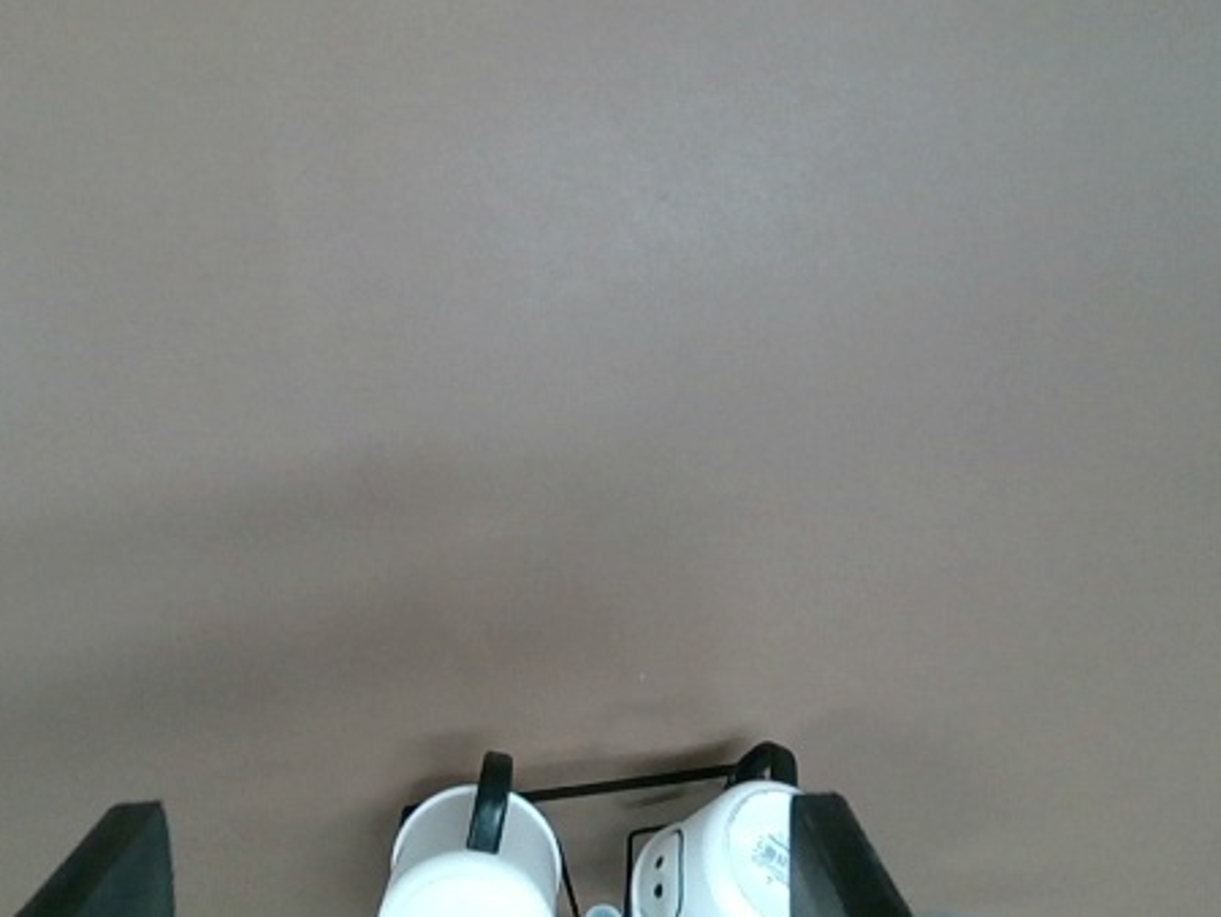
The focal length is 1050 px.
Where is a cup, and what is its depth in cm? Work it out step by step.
Location: (476, 864)
Edges: (389, 884), (555, 895)
Size in the image = √((555 - 389)² + (895 - 884)²) = 166 px
Real size ≈ 8.1 cm
Distance from the camera = focal length × real size / size in the image = 1050 × 8.1 / 166 = 51.2 cm
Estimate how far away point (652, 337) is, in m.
0.616
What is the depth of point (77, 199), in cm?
59.9
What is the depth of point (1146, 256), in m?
0.616
